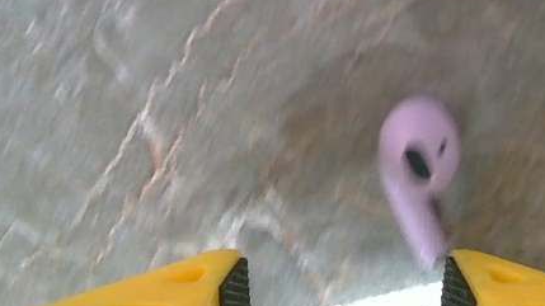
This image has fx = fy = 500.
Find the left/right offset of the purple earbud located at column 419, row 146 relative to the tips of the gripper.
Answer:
Right: 1.3 centimeters.
